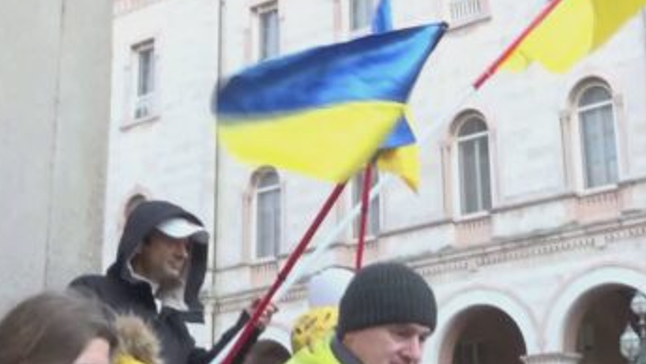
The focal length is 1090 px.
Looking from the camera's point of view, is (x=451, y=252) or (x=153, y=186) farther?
(x=153, y=186)

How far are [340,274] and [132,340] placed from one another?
1555mm

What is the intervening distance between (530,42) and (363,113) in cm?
103

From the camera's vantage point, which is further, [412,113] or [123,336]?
[412,113]

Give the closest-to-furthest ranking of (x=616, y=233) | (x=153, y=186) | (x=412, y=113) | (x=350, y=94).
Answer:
(x=350, y=94), (x=616, y=233), (x=412, y=113), (x=153, y=186)

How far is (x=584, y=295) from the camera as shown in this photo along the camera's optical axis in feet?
63.5

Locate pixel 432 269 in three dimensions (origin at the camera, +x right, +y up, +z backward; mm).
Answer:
(2165, -1714, -21466)

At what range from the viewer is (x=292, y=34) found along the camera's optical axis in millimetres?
25138

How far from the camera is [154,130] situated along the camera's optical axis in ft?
90.3

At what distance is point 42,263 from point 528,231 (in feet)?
53.9

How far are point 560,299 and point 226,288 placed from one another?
876cm

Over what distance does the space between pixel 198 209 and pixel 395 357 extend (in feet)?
75.7

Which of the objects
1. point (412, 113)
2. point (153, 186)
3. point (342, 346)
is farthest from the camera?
point (153, 186)

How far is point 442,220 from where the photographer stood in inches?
845

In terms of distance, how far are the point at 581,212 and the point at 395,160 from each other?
15.3 m

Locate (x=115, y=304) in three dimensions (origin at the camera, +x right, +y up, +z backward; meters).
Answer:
(-0.66, -0.39, -3.69)

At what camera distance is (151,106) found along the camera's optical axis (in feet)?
92.0

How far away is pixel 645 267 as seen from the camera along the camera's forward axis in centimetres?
1851

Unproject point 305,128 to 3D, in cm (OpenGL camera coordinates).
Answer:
(-6, 20, -413)

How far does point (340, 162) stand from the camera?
4.03m

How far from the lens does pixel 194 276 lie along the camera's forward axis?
13.9ft

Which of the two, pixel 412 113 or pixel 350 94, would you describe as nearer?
pixel 350 94

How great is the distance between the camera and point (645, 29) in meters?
19.3
